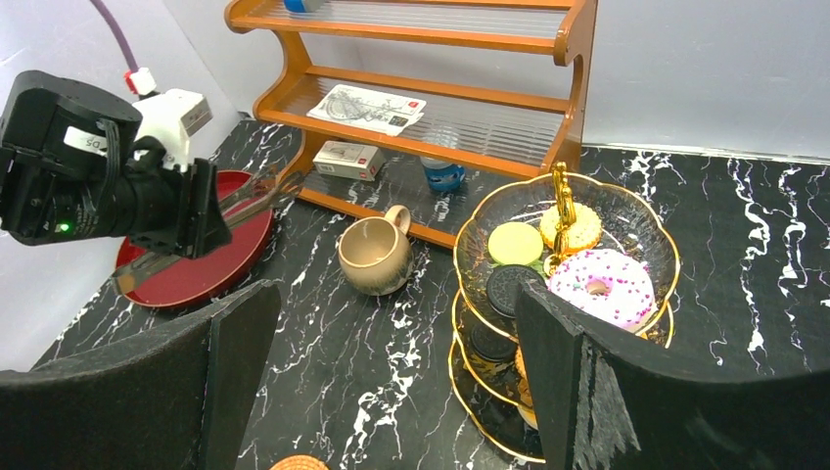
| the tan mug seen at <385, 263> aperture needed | 9.9 cm. |
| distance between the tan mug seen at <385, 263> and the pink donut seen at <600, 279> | 30.8 cm. |
